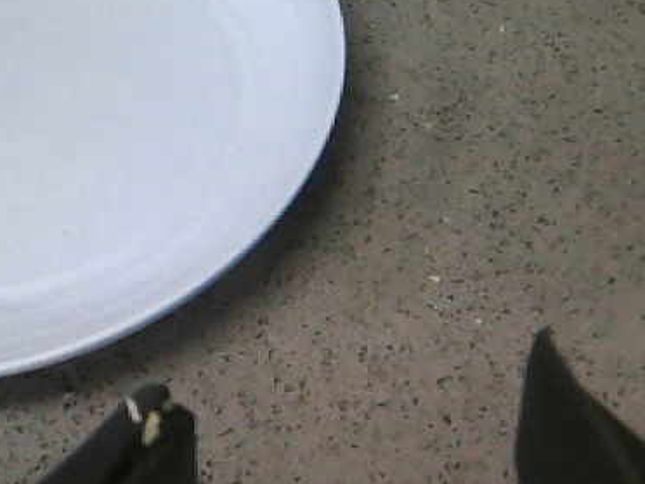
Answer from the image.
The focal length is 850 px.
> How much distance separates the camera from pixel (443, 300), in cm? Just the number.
26.0
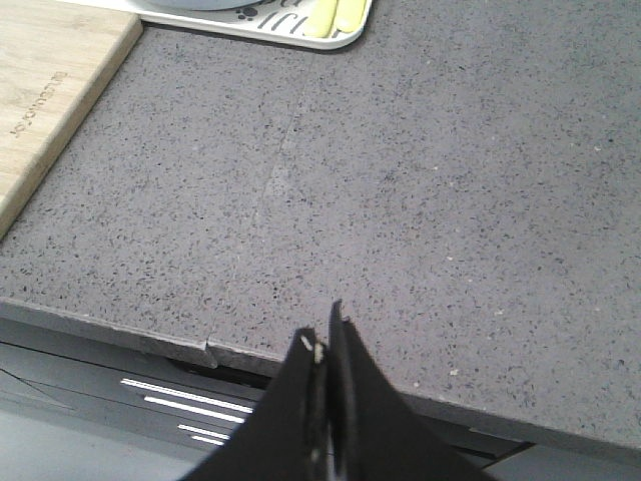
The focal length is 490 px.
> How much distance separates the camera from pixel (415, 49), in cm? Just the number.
42.1
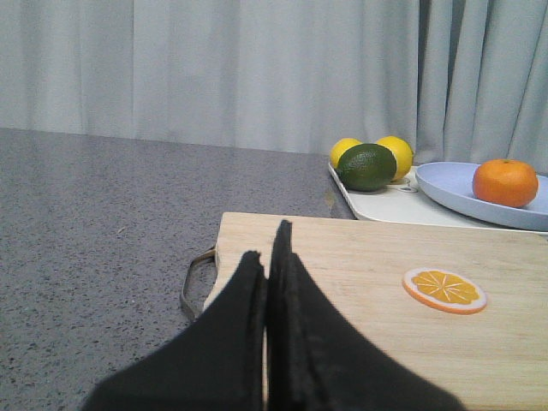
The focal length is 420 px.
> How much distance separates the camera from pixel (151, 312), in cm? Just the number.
28.3
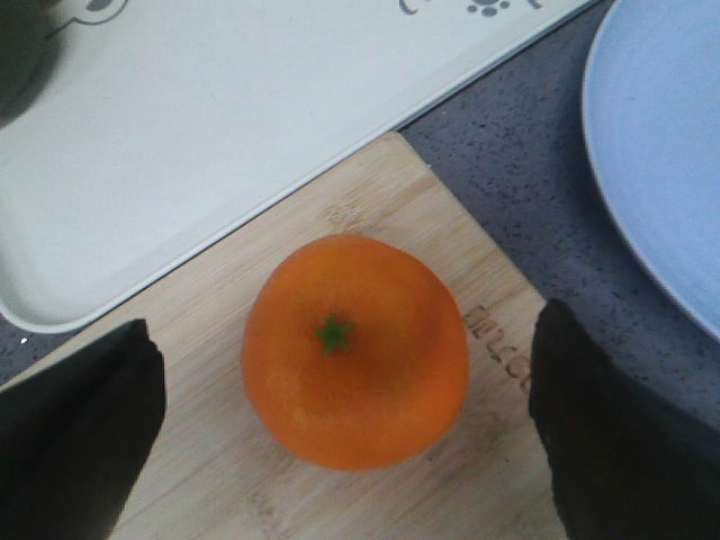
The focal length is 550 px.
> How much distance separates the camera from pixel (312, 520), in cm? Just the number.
20.0
